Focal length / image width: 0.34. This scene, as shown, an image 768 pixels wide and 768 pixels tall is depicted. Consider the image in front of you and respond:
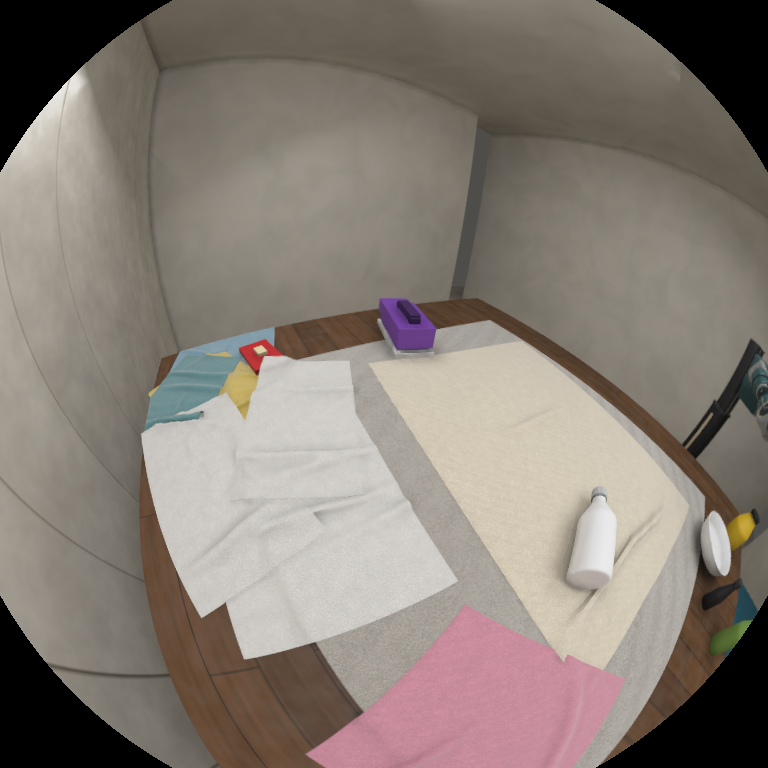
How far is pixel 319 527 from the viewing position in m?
0.380

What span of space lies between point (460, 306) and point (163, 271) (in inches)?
78.51

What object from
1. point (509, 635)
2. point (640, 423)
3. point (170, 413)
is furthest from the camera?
point (640, 423)

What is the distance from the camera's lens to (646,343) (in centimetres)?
155.2

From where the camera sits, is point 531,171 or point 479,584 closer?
point 479,584

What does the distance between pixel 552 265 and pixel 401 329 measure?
2530 millimetres

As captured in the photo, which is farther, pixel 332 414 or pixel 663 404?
pixel 663 404

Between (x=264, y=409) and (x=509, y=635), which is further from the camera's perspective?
(x=264, y=409)

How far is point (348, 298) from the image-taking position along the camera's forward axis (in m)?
2.297

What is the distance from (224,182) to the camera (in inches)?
46.53

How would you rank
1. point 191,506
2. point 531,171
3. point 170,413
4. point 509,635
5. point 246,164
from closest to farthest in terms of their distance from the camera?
point 509,635 < point 191,506 < point 170,413 < point 246,164 < point 531,171

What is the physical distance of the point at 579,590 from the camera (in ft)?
0.904

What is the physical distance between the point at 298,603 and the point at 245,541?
0.136 m

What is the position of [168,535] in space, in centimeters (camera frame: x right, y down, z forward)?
(-39.0, 27.4, 30.8)

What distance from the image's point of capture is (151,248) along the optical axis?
3.648 feet

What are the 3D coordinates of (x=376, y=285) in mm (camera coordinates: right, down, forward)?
(-70, -926, 2366)

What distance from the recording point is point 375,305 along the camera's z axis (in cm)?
249.7

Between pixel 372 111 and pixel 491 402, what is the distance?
230.9 cm

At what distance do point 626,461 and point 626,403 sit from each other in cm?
40.5

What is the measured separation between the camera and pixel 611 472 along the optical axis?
1.598ft

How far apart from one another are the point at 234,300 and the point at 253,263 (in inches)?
12.68

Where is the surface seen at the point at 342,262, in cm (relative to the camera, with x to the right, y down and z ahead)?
(-35.1, -102.7, 205.4)

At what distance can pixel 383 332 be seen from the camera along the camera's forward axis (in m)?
0.908
